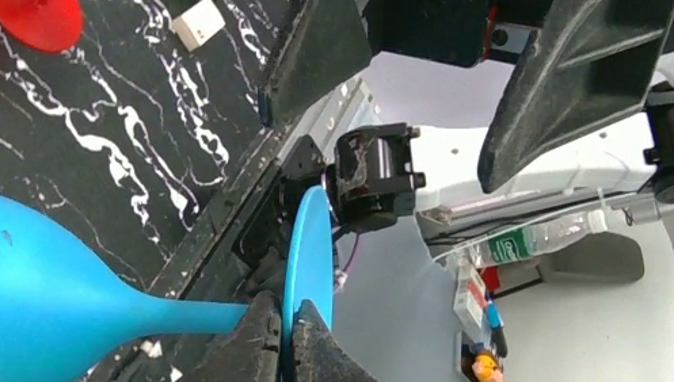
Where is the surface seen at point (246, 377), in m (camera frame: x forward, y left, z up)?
(0.087, 0.014, -0.028)

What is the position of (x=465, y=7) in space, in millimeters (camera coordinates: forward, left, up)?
(212, -44, 63)

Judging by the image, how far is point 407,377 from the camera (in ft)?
2.408

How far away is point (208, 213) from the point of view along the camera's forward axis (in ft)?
1.675

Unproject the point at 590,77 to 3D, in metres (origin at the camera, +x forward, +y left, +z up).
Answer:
(0.185, -0.076, 0.034)

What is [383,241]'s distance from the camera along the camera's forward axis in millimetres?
771

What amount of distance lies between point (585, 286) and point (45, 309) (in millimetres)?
3085

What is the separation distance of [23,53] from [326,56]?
30.1cm

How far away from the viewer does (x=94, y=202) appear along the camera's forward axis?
0.410 meters

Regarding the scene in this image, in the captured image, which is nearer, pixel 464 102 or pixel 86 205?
pixel 86 205

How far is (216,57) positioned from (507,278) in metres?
2.744

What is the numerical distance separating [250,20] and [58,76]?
27.2 centimetres

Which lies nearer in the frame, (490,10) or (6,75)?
(490,10)

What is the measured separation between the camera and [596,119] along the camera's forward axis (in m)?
0.178

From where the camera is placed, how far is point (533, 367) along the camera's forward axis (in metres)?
2.690

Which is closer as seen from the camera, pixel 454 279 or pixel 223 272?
pixel 223 272

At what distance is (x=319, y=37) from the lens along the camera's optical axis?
0.598 ft

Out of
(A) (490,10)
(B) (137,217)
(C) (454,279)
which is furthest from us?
(C) (454,279)

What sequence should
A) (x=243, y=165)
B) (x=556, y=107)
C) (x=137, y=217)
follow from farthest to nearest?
(x=243, y=165) → (x=137, y=217) → (x=556, y=107)

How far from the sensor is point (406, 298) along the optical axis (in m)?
0.785

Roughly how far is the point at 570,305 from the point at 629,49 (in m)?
2.947

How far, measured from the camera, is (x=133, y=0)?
1.645ft
